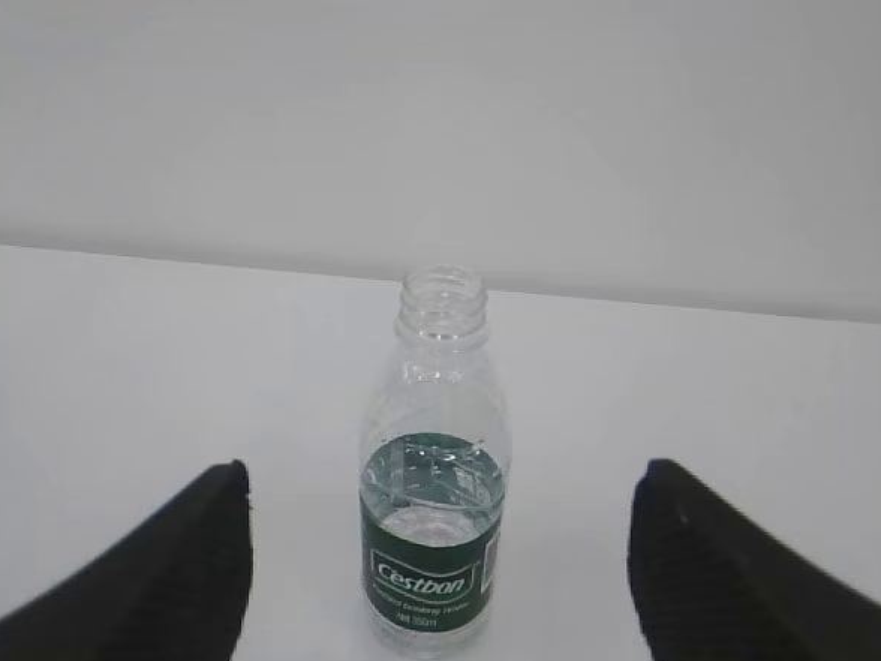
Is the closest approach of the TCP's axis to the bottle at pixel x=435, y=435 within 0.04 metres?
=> no
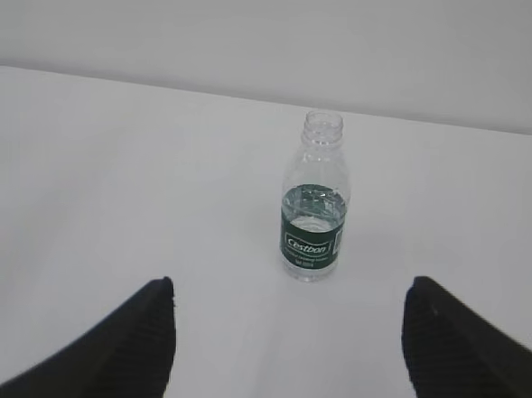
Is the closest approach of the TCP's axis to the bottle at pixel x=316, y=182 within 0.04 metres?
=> no
